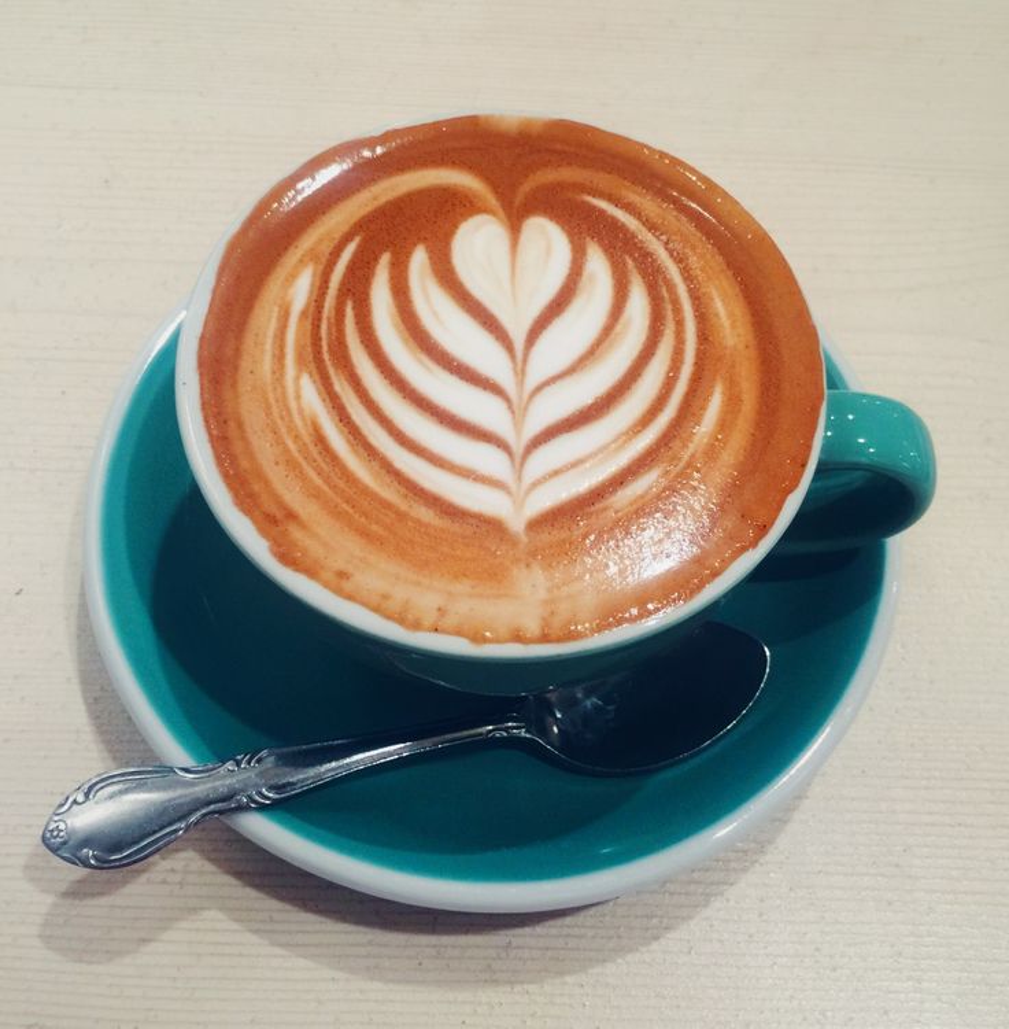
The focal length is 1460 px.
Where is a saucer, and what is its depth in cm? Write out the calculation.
Location: (453, 800)
Endpoints: (91, 613), (798, 789)
Apparent size = √((798 - 91)² + (789 - 613)²) = 729 px
Real size ≈ 13.4 cm
Distance from the camera = focal length · real size / apparent size = 1460 · 13.4 / 729 = 26.8 cm
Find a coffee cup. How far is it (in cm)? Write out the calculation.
Location: (521, 402)
Endpoints: (181, 342), (932, 474)
Apparent size = √((932 - 181)² + (474 - 342)²) = 763 px
Real size ≈ 13.4 cm
Distance from the camera = focal length · real size / apparent size = 1460 · 13.4 / 763 = 25.6 cm
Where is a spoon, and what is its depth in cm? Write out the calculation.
Location: (536, 720)
Endpoints: (43, 830), (767, 671)
Apparent size = √((767 - 43)² + (830 - 671)²) = 741 px
Real size ≈ 13.6 cm
Distance from the camera = focal length · real size / apparent size = 1460 · 13.6 / 741 = 26.8 cm
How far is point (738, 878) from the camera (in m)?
0.28
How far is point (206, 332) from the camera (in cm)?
25.7
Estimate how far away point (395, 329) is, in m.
0.26
